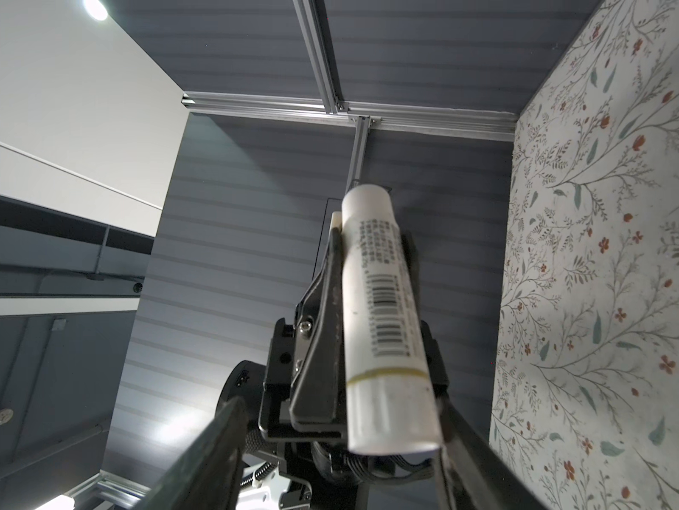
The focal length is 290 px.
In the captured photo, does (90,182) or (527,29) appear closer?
(527,29)

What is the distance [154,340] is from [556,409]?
0.90m

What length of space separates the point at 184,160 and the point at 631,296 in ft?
3.31

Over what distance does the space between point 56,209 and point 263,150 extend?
1.57 meters

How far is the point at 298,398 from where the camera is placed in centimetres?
12.3

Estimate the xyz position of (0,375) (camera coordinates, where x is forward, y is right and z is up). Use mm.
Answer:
(1953, -2310, -767)

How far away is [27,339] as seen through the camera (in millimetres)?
2051

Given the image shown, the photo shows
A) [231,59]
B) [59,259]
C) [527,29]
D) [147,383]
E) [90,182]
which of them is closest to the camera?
[527,29]

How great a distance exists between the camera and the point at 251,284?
77.2cm

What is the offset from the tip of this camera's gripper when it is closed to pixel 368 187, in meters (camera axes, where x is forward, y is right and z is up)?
(0.026, 0.013, 0.075)

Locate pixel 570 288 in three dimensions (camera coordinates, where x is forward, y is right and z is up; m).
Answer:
(0.380, 0.307, -0.041)

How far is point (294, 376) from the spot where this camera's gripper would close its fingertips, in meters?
0.05

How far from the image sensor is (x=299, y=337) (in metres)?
0.15

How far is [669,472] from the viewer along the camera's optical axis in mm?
231

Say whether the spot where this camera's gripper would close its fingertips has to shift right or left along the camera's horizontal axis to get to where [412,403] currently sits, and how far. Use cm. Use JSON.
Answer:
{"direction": "right", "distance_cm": 2.0}

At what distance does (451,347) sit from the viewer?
676 mm

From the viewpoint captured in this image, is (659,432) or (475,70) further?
(475,70)

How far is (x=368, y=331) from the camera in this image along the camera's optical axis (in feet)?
0.28

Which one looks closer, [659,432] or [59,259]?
[659,432]

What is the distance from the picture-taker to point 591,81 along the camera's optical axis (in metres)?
0.39

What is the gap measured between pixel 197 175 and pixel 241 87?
271 millimetres

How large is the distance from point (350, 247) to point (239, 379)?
17.2cm

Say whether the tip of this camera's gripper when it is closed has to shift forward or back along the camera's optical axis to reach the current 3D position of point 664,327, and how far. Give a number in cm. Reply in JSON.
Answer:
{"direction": "forward", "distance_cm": 15.3}

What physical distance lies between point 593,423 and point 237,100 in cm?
98.5

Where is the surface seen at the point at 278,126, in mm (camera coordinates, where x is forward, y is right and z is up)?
(832, -181, 355)

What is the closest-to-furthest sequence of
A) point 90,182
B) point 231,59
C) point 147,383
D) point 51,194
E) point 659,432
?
point 659,432
point 231,59
point 147,383
point 51,194
point 90,182

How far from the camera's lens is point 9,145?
133.9 centimetres
